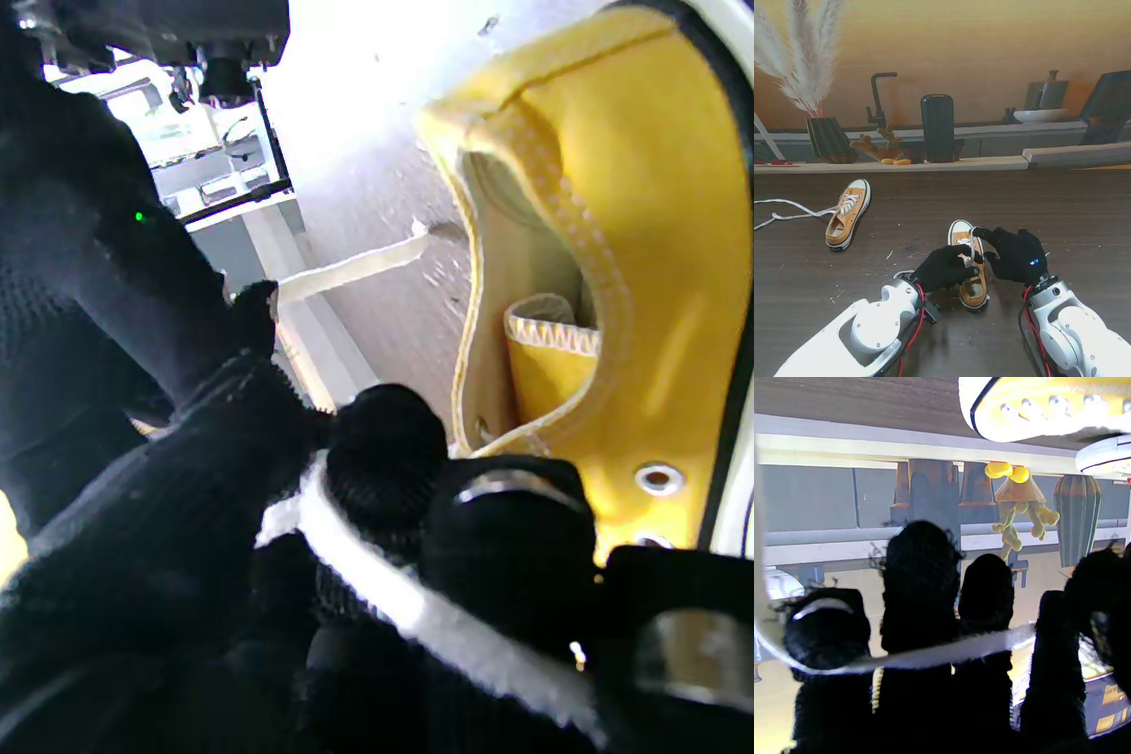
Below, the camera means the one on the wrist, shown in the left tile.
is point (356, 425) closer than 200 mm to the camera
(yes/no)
yes
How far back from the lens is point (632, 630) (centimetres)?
around 6.1 cm
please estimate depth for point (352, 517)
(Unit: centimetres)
around 8.7 cm
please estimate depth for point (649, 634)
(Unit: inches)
around 2.3 in
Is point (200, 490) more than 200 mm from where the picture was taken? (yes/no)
no
